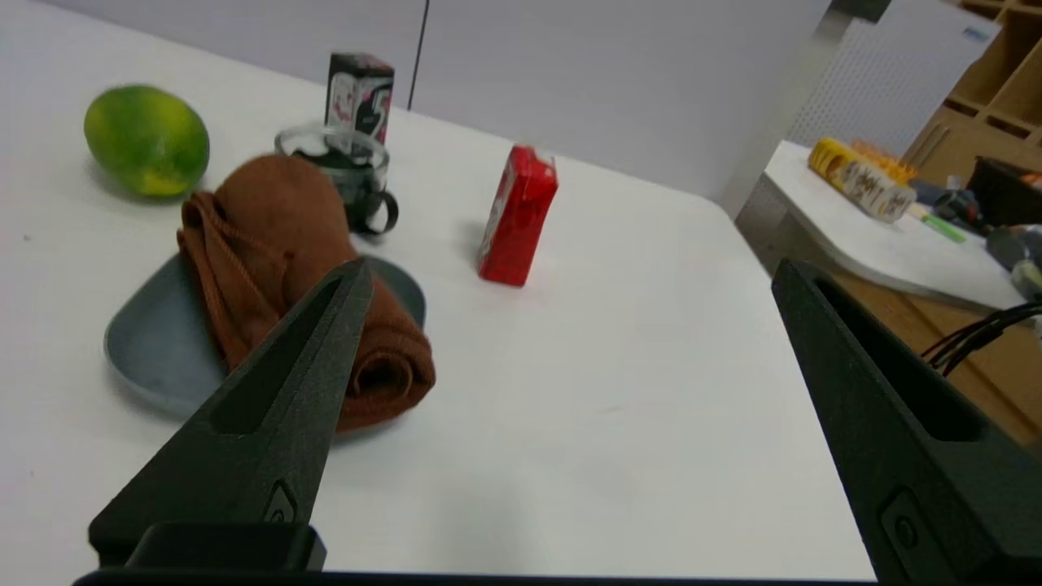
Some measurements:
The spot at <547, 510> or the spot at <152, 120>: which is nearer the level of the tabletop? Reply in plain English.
The one that's lower is the spot at <547, 510>.

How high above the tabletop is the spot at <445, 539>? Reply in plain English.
Relative to the tabletop, the height of the spot at <445, 539> is 0 millimeters.

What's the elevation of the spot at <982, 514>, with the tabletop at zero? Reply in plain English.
Relative to the tabletop, the height of the spot at <982, 514> is 174 millimeters.

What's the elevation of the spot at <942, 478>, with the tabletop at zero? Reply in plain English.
Measured up from the tabletop, the spot at <942, 478> is at 173 millimeters.

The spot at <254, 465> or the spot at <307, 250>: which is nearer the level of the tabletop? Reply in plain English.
Of the spot at <254, 465> and the spot at <307, 250>, the spot at <307, 250> is lower.

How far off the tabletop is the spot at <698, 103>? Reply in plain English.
Measured up from the tabletop, the spot at <698, 103> is at 106 millimeters.

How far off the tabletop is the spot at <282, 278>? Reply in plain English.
Measured up from the tabletop, the spot at <282, 278> is at 72 millimeters.

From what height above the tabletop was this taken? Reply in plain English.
The lens's height over the tabletop is 213 millimeters.

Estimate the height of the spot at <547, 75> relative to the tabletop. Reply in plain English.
Relative to the tabletop, the height of the spot at <547, 75> is 85 millimeters.

